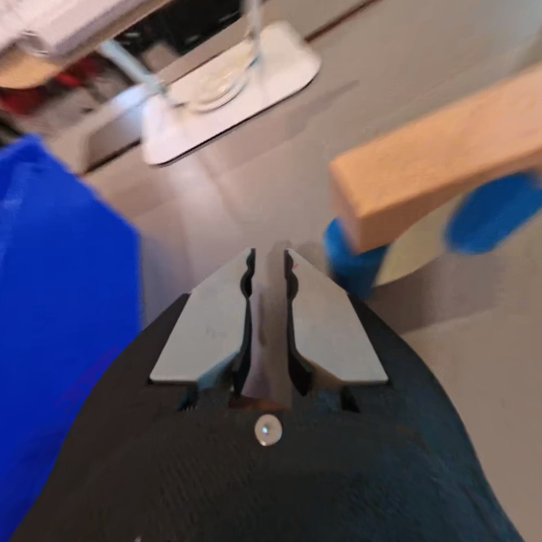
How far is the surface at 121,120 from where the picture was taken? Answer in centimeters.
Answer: ~36 cm
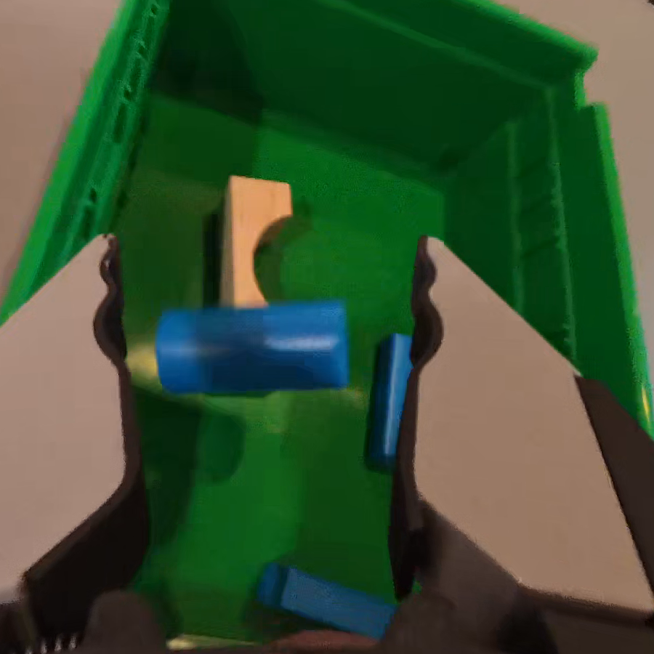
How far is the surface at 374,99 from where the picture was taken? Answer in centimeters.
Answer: ~32 cm
